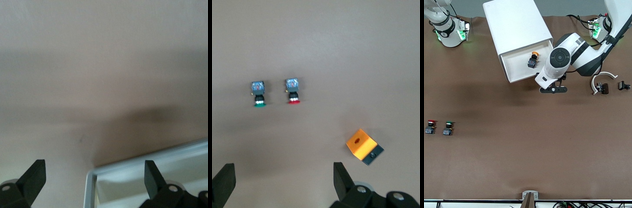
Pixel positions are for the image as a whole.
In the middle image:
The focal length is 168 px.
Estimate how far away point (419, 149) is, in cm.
58.4
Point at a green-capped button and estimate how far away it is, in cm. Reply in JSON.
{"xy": [258, 92], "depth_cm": 50.1}
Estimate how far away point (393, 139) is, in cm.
57.4
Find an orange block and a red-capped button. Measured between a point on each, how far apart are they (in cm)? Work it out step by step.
Orange block: pixel (363, 146), depth ≈ 49.5 cm
Red-capped button: pixel (293, 89), depth ≈ 50.1 cm
Offset in the image plane ≈ 26.9 cm
Depth offset = 50.1 - 49.5 = 0.6 cm
Distance = √(offset in the image plane² + depth offset²) = √(26.9² + 0.6²) = 26.9 cm
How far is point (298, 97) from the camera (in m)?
0.512
